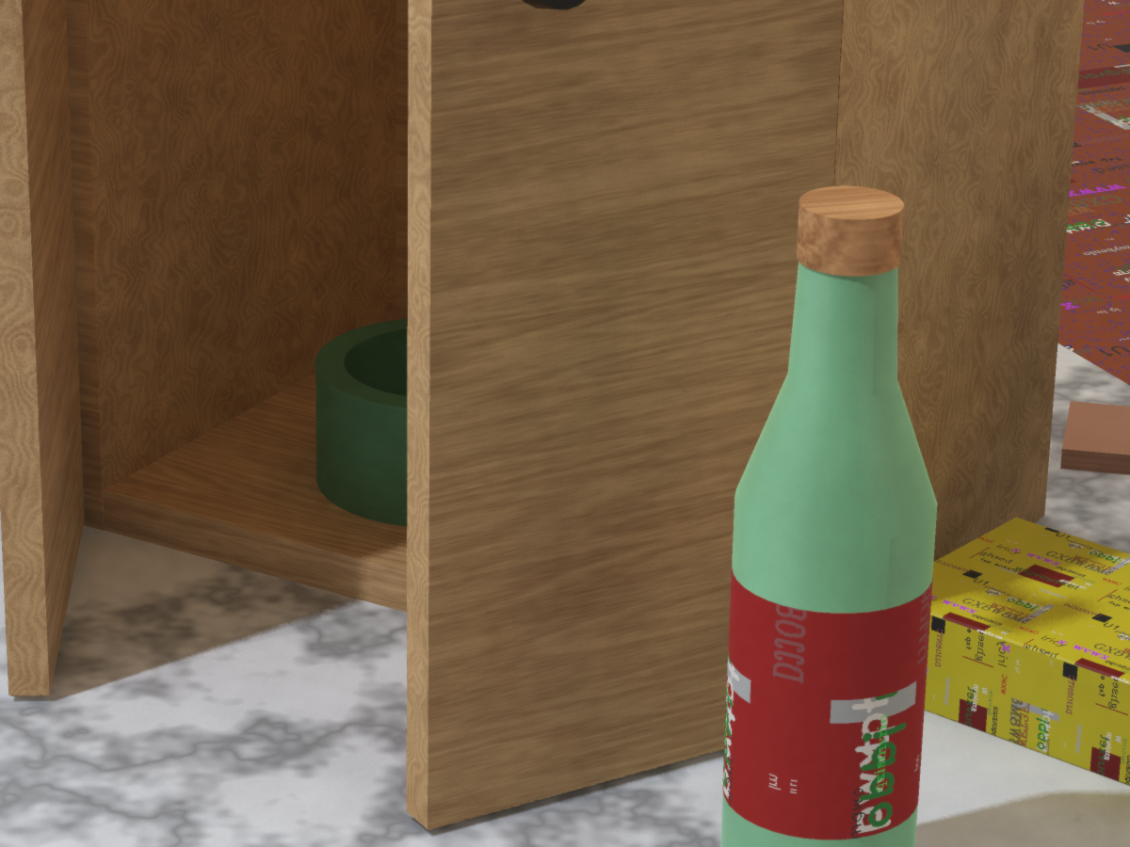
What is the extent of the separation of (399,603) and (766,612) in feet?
0.920

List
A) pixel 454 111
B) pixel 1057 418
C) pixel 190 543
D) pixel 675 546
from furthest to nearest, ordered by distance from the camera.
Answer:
1. pixel 1057 418
2. pixel 190 543
3. pixel 675 546
4. pixel 454 111

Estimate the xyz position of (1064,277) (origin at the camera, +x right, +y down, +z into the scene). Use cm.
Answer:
(62.5, -18.3, 443.8)

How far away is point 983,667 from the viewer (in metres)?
1.207

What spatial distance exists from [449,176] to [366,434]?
27.4 centimetres

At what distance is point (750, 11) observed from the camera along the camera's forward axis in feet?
3.598

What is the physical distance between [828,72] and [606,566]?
0.567 feet

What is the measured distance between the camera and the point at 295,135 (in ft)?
4.653

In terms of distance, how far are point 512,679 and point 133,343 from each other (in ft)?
0.926

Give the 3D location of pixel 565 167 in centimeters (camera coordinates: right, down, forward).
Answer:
(0.0, -7.8, 108.0)

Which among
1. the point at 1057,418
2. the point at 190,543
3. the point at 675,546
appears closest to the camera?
the point at 675,546

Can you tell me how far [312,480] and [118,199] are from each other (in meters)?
0.133

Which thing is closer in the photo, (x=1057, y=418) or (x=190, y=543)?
(x=190, y=543)

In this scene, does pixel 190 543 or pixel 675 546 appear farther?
pixel 190 543

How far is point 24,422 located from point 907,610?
1.047 ft

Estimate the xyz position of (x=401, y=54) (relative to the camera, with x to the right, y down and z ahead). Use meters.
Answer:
(-0.068, -0.153, 1.471)

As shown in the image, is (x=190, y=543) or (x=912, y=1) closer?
(x=912, y=1)

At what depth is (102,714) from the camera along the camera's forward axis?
121.5 centimetres

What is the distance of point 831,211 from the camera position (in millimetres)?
1009

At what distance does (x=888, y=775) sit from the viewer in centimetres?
106.0

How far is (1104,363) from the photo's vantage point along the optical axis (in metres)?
4.164

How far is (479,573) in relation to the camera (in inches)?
43.90

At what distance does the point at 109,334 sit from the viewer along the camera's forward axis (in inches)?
52.54
